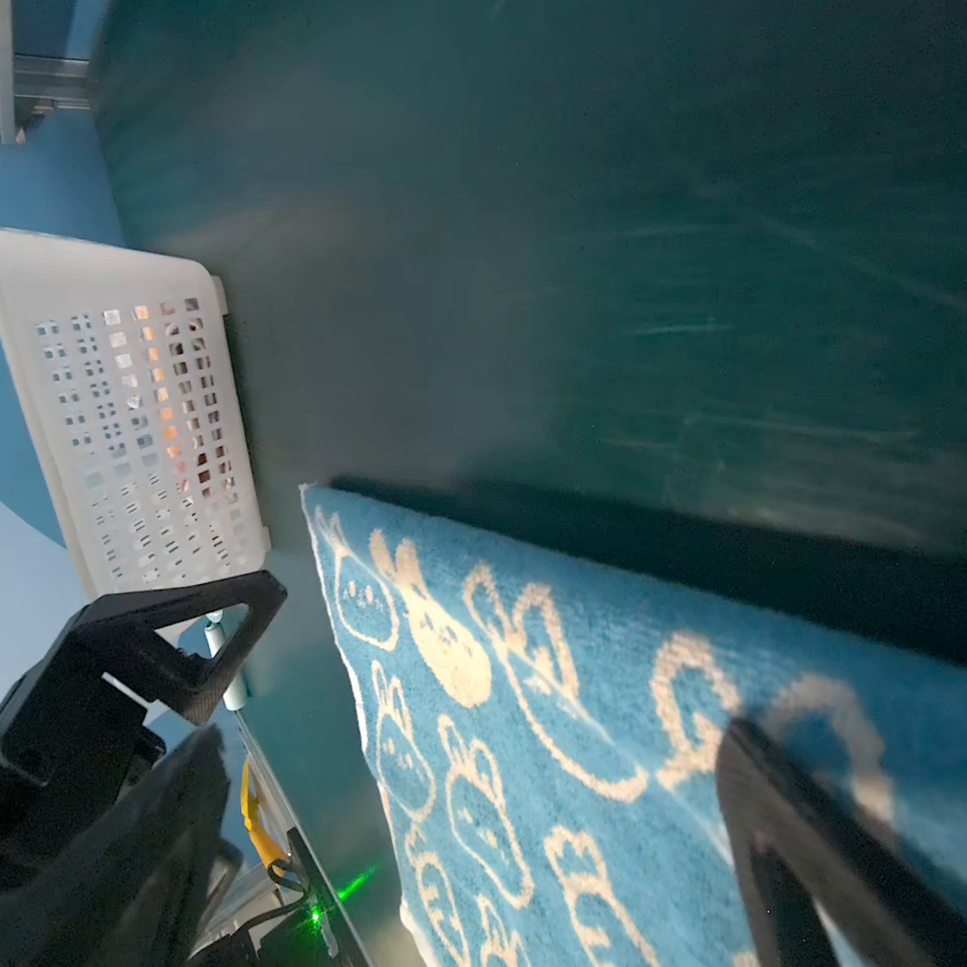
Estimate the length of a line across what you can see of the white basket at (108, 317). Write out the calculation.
True size ~ 10.6 cm
Opposite edges: (22, 410), (225, 347)
Size in the image = sqrt((225 - 22)**2 + (410 - 347)**2) = 213 px
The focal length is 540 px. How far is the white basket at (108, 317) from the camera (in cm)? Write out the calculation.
Depth = focal length * true size / size in the image = 540 * 10.6 / 213 = 26.9 cm
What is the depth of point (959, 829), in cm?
6.9
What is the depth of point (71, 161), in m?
0.55
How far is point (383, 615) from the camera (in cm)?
20.8
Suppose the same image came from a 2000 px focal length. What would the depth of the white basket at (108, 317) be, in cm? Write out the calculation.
Depth = focal length * true size / size in the image = 2000 * 10.6 / 213 = 99.5 cm
